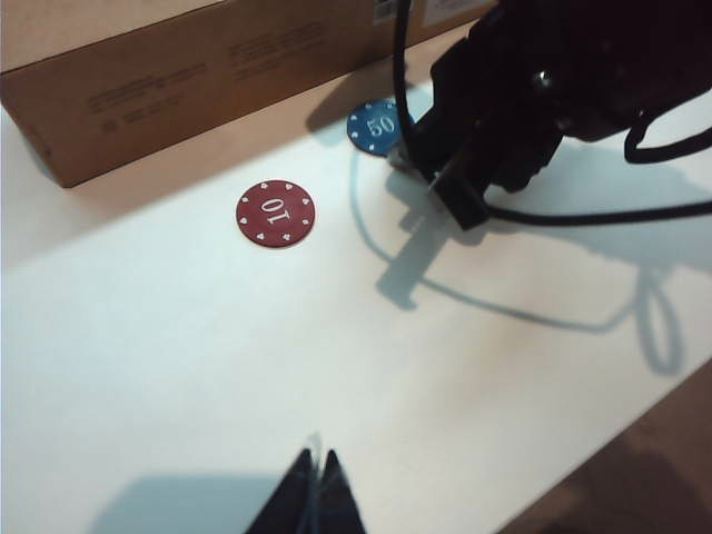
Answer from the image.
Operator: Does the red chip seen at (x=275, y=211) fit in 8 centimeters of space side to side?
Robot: yes
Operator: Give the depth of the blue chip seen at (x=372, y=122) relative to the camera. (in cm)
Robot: From where the picture was taken, the blue chip seen at (x=372, y=122) is about 28.3 centimeters away.
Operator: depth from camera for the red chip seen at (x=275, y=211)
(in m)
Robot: Measured from the camera, the red chip seen at (x=275, y=211) is 0.251 meters away.
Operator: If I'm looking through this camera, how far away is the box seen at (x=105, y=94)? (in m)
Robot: The box seen at (x=105, y=94) appears at a camera distance of 0.225 meters.
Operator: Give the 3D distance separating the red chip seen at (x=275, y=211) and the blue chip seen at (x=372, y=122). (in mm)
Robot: The 3D distance between the red chip seen at (x=275, y=211) and the blue chip seen at (x=372, y=122) comes to 79 millimeters.
